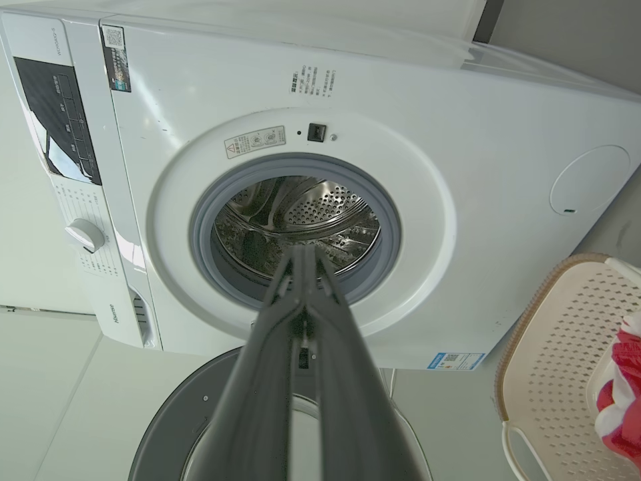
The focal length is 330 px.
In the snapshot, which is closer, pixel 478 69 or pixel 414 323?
pixel 478 69

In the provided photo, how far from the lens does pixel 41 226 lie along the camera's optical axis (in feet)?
4.277

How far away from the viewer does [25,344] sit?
1453mm

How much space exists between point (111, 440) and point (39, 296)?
0.919 m

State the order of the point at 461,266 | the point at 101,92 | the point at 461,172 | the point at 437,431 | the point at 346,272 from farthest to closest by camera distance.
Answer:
the point at 437,431 > the point at 346,272 > the point at 461,266 > the point at 461,172 > the point at 101,92

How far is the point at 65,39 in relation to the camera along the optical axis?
0.321 m

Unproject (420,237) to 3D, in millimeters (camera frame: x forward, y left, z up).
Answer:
(537, -157, 5)

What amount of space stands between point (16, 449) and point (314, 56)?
1612 mm

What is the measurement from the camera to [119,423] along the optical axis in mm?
1217

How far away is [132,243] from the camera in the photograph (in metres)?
0.500

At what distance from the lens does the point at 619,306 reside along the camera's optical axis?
1.546ft

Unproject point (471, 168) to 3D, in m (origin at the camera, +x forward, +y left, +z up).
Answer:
(0.447, -0.197, 0.095)

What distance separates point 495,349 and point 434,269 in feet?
1.067

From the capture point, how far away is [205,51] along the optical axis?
336mm

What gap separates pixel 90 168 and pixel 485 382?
886 millimetres

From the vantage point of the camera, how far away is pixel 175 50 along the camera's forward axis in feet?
1.095

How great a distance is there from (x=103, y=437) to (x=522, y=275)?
1.461 metres

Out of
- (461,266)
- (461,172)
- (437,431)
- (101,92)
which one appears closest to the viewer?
(101,92)

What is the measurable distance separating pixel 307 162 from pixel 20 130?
1.200 m

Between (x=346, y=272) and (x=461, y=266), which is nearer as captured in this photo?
(x=461, y=266)

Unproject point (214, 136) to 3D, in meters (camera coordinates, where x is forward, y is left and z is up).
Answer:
(0.410, 0.135, 0.132)

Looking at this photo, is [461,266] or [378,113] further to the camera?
[461,266]

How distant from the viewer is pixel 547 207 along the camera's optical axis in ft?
1.631
